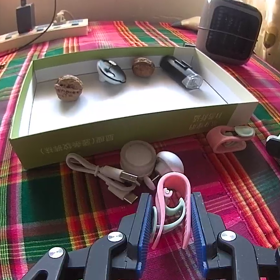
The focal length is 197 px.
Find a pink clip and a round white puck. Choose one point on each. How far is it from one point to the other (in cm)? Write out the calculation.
Pink clip: at (175, 180), depth ~ 12.6 cm
Round white puck: at (138, 156), depth ~ 14.5 cm
Difference across the image ~ 3.0 cm
Depth difference = 14.5 - 12.6 = 1.9 cm
Straight-line distance = sqrt(difference across the image**2 + depth difference**2) = sqrt(3.0**2 + 1.9**2) = 3.6 cm
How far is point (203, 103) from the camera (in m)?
0.237
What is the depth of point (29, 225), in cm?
10.6
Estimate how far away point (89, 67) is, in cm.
23.0
